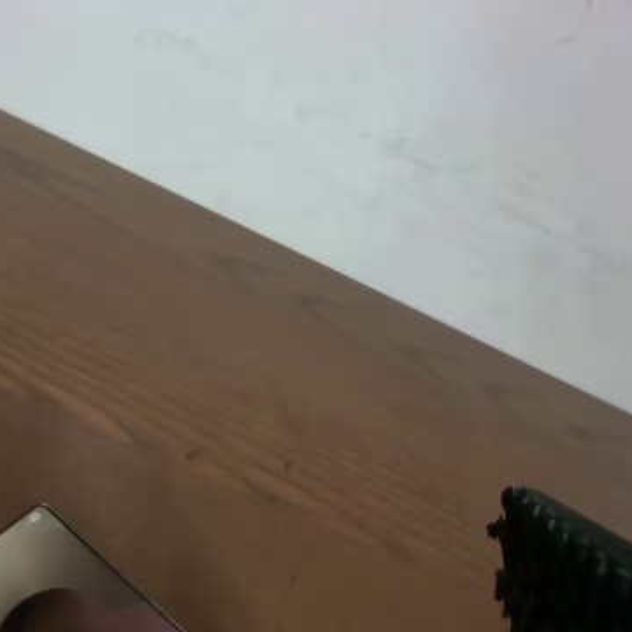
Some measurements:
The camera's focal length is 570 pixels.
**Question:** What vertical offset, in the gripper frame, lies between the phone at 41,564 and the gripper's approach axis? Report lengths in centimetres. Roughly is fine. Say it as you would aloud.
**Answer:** Twelve centimetres down.

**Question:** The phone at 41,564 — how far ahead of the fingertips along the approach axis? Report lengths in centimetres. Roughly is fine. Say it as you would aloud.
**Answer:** Nine centimetres.

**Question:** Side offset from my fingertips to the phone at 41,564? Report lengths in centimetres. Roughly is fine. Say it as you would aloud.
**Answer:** Eight centimetres left.

